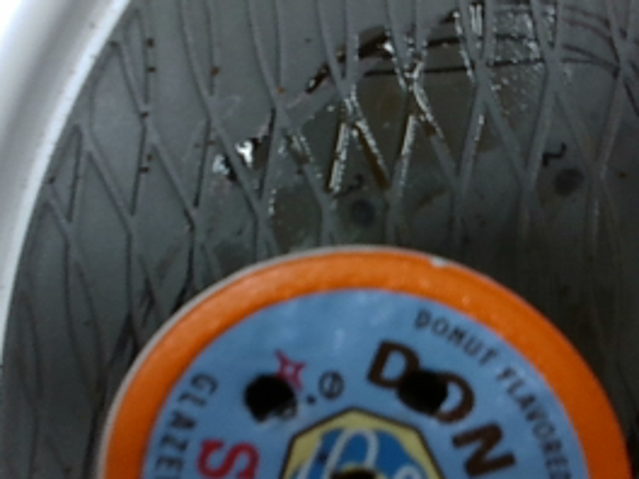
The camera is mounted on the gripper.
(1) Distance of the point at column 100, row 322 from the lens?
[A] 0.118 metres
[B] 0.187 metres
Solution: A
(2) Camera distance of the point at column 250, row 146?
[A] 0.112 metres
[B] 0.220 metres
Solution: A
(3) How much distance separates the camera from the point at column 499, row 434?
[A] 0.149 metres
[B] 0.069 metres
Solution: B
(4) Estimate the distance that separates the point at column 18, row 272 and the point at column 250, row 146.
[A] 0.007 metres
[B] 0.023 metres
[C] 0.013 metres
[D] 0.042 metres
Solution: D
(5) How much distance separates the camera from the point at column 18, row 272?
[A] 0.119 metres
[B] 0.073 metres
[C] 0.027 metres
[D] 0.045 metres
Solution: A
